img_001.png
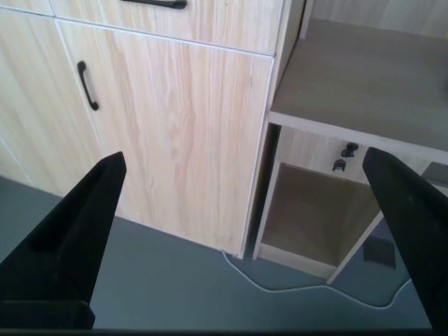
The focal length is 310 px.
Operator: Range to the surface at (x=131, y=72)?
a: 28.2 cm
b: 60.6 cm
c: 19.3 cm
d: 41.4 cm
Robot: b: 60.6 cm
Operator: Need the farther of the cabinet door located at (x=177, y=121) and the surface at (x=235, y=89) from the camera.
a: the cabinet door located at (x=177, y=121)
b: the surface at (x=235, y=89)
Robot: a: the cabinet door located at (x=177, y=121)
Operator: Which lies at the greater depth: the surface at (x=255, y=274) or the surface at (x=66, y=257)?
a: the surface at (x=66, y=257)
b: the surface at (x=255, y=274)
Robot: b: the surface at (x=255, y=274)
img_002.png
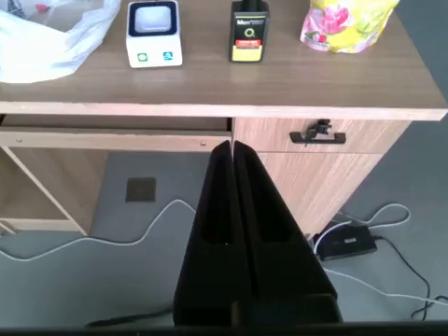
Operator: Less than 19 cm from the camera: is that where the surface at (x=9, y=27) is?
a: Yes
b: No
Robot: b: No
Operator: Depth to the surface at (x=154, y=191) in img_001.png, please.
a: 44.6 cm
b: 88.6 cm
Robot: b: 88.6 cm
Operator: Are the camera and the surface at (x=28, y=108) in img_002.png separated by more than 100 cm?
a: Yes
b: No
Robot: b: No
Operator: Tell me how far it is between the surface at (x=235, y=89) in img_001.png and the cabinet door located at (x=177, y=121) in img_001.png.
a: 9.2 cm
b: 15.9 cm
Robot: b: 15.9 cm
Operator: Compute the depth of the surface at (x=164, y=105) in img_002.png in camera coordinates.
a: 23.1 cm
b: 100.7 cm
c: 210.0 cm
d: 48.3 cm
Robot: d: 48.3 cm
